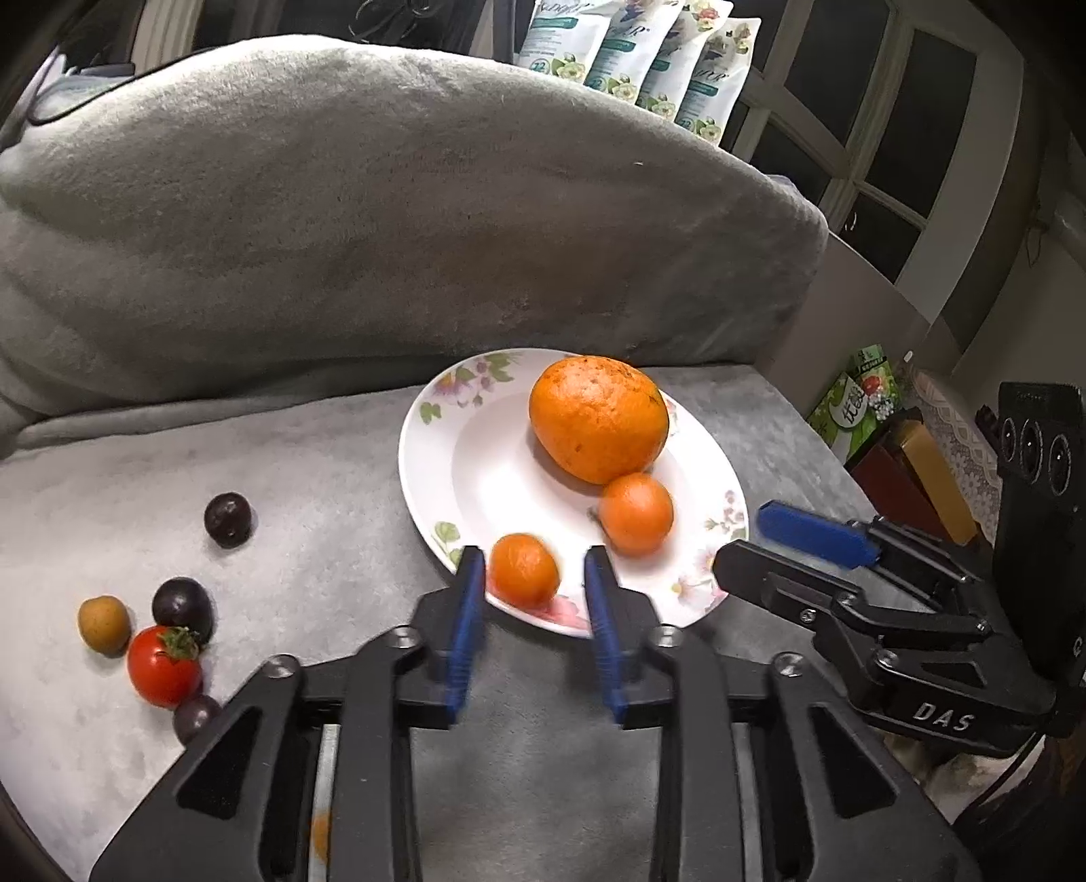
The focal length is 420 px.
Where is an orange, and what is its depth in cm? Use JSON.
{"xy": [597, 414], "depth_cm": 18.8}
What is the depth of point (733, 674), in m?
0.07
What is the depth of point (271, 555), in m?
0.15
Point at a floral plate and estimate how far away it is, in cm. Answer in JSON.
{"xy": [476, 475], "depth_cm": 20.3}
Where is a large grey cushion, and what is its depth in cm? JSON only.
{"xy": [533, 791], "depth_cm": 11.6}
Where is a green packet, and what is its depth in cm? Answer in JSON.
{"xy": [861, 399], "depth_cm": 55.9}
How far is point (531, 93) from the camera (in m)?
0.15
